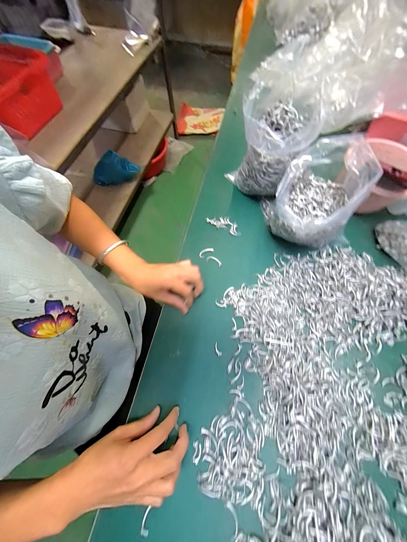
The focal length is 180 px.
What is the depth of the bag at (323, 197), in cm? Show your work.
Opposite edges: (361, 135), (285, 240)
Actual span ≈ 23.5 cm
Apparent span = sqrt((361 - 285)^2 + (240 - 135)^2) = 130 px
Distance = focal length * actual span / apparent span = 180 * 23.5 / 130 = 32.5 cm
